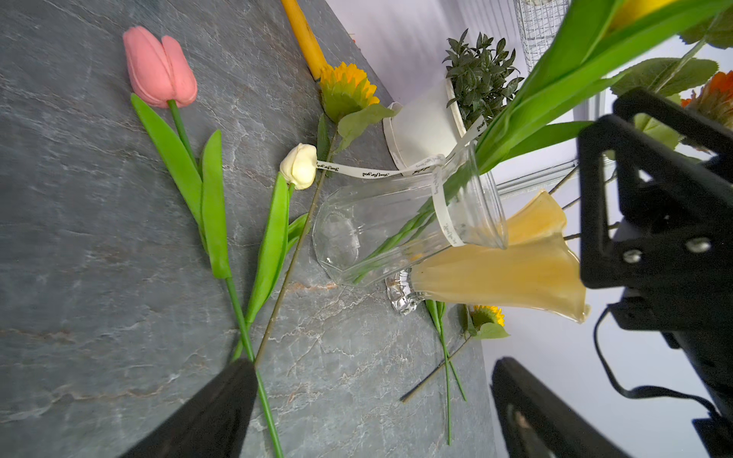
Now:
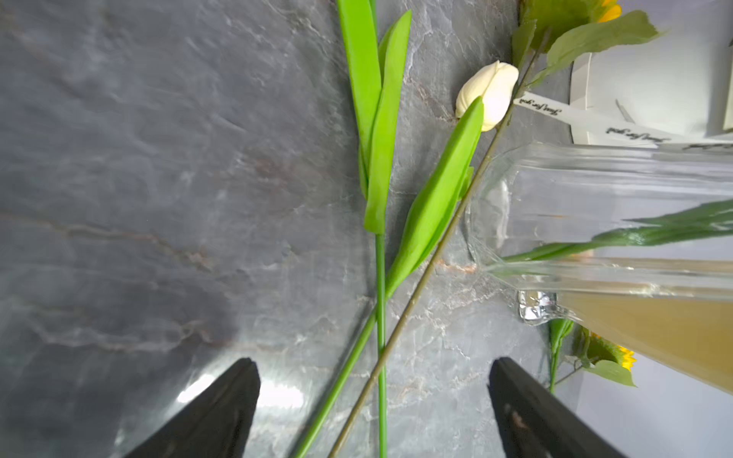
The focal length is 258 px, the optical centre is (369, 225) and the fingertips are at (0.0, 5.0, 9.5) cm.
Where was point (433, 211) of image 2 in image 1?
[270, 251]
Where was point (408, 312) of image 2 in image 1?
[269, 331]
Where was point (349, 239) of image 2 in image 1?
[206, 289]
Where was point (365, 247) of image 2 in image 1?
[223, 292]
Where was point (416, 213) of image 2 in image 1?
[259, 256]
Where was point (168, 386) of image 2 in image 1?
[43, 444]
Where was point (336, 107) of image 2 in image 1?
[172, 200]
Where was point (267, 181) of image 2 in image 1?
[118, 265]
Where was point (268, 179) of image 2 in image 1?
[119, 263]
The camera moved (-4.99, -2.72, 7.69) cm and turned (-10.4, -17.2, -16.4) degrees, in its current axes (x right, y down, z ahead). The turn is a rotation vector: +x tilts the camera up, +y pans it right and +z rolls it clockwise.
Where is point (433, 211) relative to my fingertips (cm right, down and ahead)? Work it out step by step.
In image 1: (270, 251)
Lens distortion: small
Without the rotation = (270, 251) rotated by (10.4, 17.2, 16.4) degrees = (354, 188)
Disparity in x = 354 - 433 = -79 px
Pixels from centre = 354 - 369 = -15 px
Depth = (focal length × move right - pixels from centre × move ahead) / disparity = (258 × (-4.99) - (-15) × 7.69) / (-79) = (-1287.42 - (-115.35)) / (-79) = -1172.07 / (-79) = 14.8 cm
Right of the camera = (x - centre x) × depth / focal length = (433 - 369) × 14.8 / 258 = 3.7 cm
Down from the camera = (y - centre y) × depth / focal length = (211 - 225) × 14.8 / 258 = -0.8 cm
Offset = (right, down, depth) - fingertips = (3.7, -0.8, 14.8) - (0.0, 5.0, 9.5) = (3.7, -5.8, 5.3) cm
Between the fingers? no
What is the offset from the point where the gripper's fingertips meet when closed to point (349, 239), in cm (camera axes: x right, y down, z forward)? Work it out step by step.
In image 1: (206, 289)
Lens distortion: small
Without the rotation = (206, 289) rotated by (10.4, 17.2, 16.4) degrees = (297, 205)
Disparity in x = 297 - 349 = -52 px
Pixels from centre = 297 - 369 = -72 px
Depth = (focal length × move right - pixels from centre × move ahead) / disparity = (258 × (-4.99) - (-72) × 7.69) / (-52) = (-1287.42 - (-553.68)) / (-52) = -733.74 / (-52) = 14.1 cm
Right of the camera = (x - centre x) × depth / focal length = (349 - 369) × 14.1 / 258 = -1.1 cm
Down from the camera = (y - centre y) × depth / focal length = (239 - 225) × 14.1 / 258 = 0.8 cm
Offset = (right, down, depth) - fingertips = (-1.1, 0.8, 14.1) - (0.0, 5.0, 9.5) = (-1.1, -4.2, 4.6) cm
Between the fingers? no
